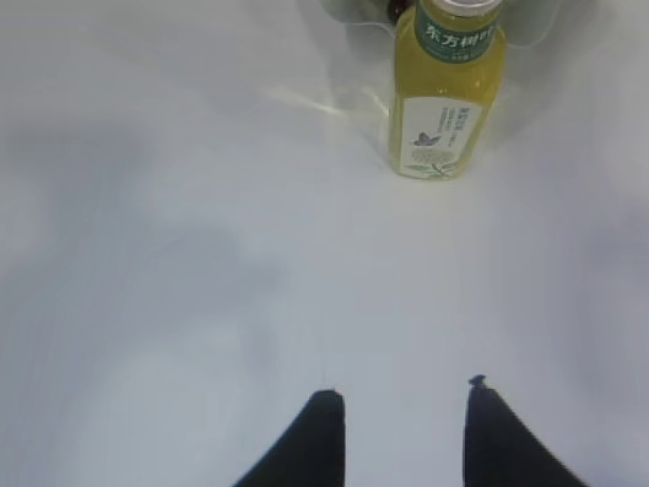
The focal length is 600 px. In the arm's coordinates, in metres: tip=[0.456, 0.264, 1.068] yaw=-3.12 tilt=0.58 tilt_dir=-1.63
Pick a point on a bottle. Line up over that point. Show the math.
Bottle: pixel (447, 91)
Going straight down, the gripper lands at: (374, 411)
Gap right in the image ≈ 0.035 m
Gap up in the image ≈ 0.170 m
Image right, in the arm's axes = (cos(yaw), sin(yaw)) = (cos(-3.12), sin(-3.12)) = (-1.000, -0.022)
Image up, in the arm's axes = (-sin(yaw), cos(yaw)) = (0.022, -1.000)
Move = gap right · image right + gap up · image up = 0.035 · (-1.000, -0.022) + 0.170 · (0.022, -1.000) = (-0.031, -0.171) m
New position = tip + move = (0.456, 0.264) + (-0.031, -0.171) = (0.425, 0.093) m
Distance to move = √((-0.031)² + (-0.171)²) = 0.174 m
Lined up to begin with (within 0.02 m)? 0.174 ≥ 0.02, so no
